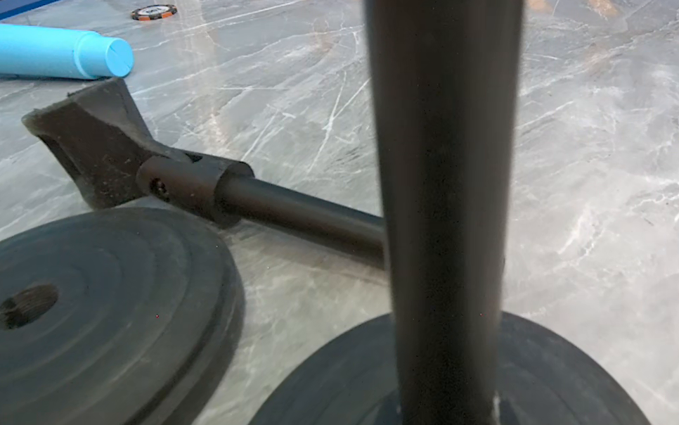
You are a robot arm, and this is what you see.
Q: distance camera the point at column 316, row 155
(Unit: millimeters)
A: 259 mm
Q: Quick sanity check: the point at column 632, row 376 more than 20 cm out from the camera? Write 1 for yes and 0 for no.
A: 0
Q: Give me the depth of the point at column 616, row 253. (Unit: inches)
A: 6.7 in
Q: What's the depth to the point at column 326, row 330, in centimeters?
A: 17.2 cm
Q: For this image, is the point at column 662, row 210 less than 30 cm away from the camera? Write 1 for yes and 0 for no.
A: 1
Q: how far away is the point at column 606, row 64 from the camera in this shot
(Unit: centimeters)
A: 29.8 cm
